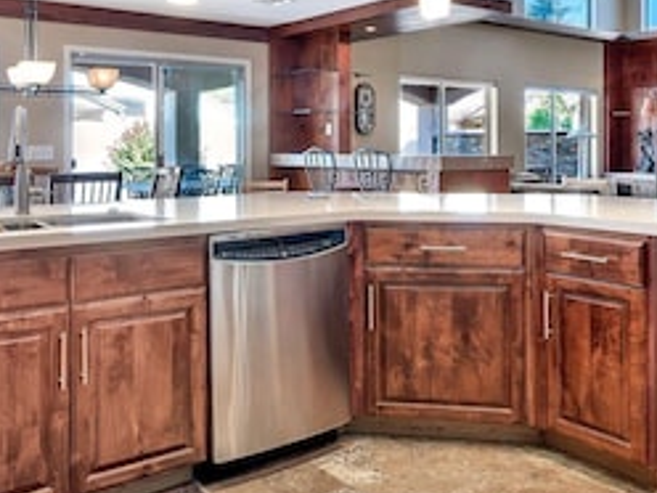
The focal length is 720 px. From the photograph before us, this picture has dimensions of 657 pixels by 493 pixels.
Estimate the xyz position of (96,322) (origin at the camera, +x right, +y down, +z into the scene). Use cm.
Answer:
(-71, 22, 222)

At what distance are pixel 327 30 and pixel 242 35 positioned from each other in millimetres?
951

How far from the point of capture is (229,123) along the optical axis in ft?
24.9

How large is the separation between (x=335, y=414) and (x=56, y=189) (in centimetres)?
238

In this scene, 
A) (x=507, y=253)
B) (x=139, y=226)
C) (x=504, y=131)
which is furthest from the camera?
(x=504, y=131)

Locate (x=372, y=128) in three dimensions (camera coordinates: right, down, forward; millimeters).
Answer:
(485, -1354, 7988)

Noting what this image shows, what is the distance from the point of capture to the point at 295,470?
269 centimetres

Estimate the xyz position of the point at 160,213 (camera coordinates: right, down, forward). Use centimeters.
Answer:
(-63, -14, 268)

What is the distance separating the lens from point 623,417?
99.9 inches

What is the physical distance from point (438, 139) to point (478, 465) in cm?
643

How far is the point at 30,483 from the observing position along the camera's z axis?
2.16 meters

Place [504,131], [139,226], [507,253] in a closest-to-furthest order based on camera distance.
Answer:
[139,226]
[507,253]
[504,131]

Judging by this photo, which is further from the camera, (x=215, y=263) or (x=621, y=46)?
(x=621, y=46)

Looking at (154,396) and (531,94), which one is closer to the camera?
(154,396)

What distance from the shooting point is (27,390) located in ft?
6.95

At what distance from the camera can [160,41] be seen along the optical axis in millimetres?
6962

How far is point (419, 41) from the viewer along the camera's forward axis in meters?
8.27

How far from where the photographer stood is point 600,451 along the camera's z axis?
2663 mm

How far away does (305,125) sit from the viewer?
302 inches

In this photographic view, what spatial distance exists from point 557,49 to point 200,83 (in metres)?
5.17

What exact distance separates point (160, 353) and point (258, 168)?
17.9 feet

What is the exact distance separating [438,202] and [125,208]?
4.34 feet

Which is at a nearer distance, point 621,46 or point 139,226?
point 139,226
